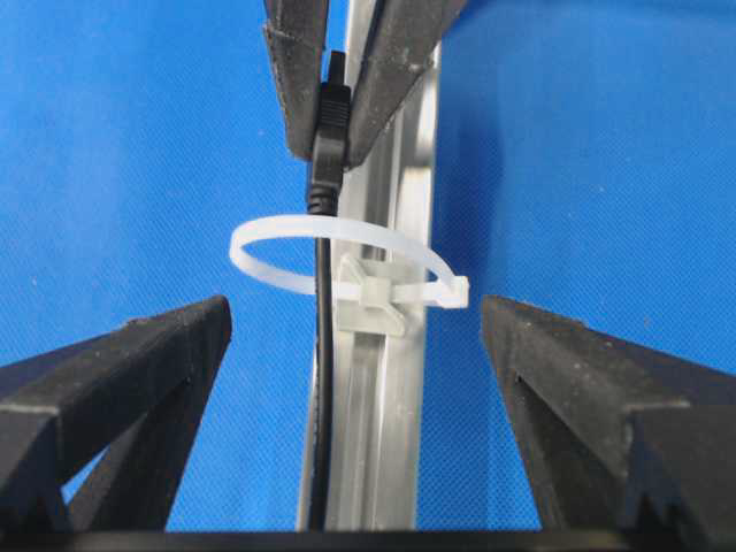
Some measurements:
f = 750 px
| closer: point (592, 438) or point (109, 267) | Point (592, 438) |
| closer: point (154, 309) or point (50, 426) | Point (50, 426) |
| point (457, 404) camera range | 0.22 m |
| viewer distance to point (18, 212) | 0.24 m |
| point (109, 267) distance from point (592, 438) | 0.18 m |
